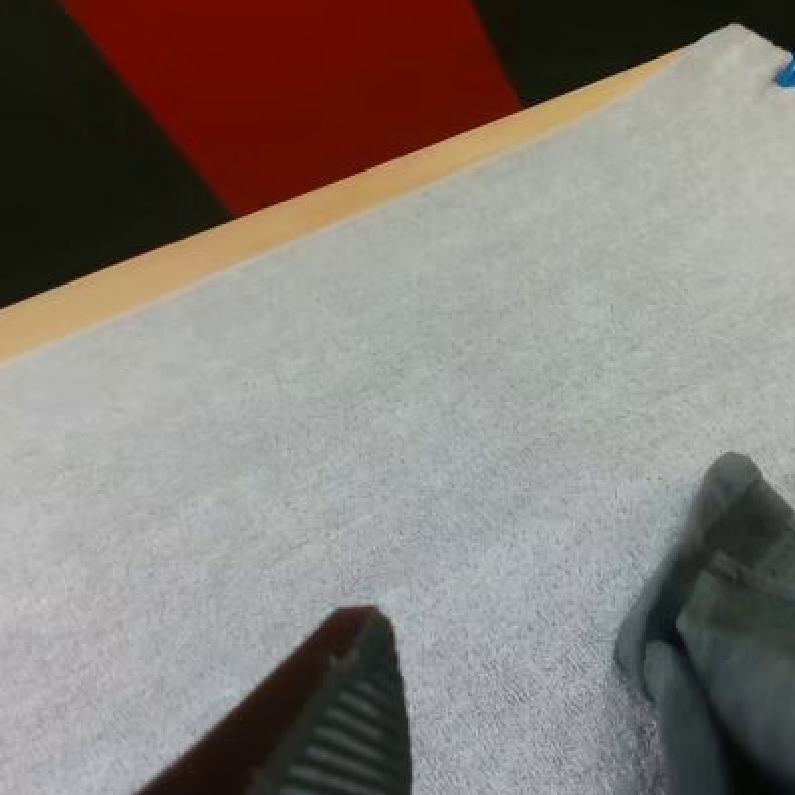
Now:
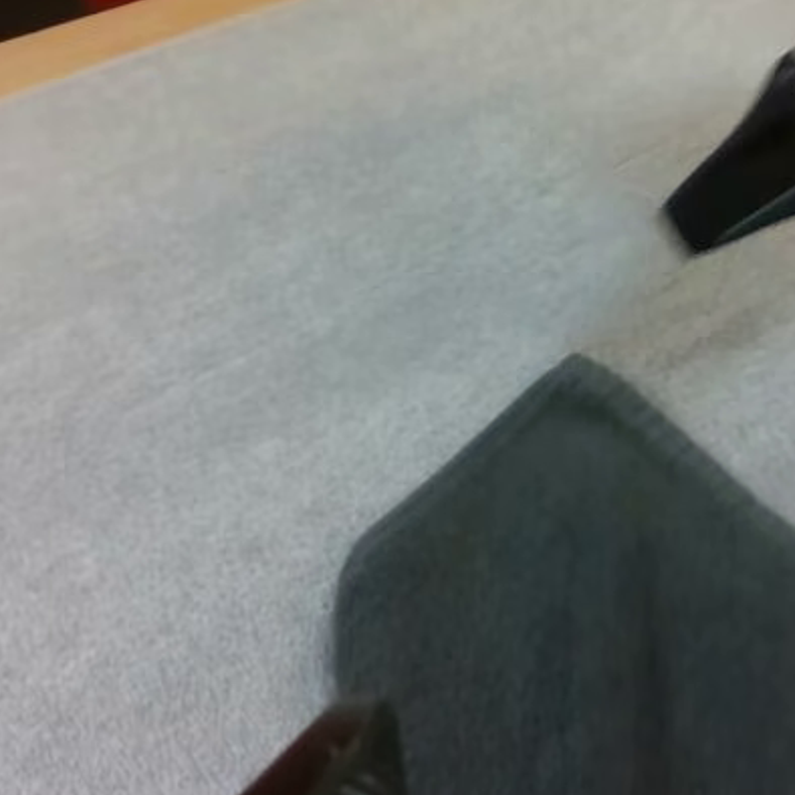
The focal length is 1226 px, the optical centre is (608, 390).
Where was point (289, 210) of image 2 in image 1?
[406, 380]
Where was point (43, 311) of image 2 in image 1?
[195, 483]
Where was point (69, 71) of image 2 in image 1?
[213, 272]
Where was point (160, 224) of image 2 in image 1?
[294, 400]
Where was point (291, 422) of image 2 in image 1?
[413, 571]
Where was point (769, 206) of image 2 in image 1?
moved
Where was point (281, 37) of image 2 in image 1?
[395, 228]
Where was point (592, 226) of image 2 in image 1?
[679, 376]
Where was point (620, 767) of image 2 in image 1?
out of view
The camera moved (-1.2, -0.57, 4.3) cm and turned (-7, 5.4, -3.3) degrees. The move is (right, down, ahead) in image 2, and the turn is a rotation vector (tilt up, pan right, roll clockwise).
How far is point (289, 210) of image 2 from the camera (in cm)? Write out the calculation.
Match in image 1: (406, 380)
Lens distortion: small
With the camera's turn undone = (406, 380) rotated by (7, -5.4, 3.3) degrees = (288, 212)
Shift in y = 212 − 210 = 2 px, too small to triangulate
Estimated depth ≈ 55.7 cm
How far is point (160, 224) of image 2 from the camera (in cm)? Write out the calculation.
Match in image 1: (294, 400)
Lens distortion: small
With the camera's turn undone = (294, 400) rotated by (7, -5.4, 3.3) degrees = (169, 225)
Shift in x = 169 − 160 = 9 px, too small to triangulate
Estimated depth ≈ 54.0 cm
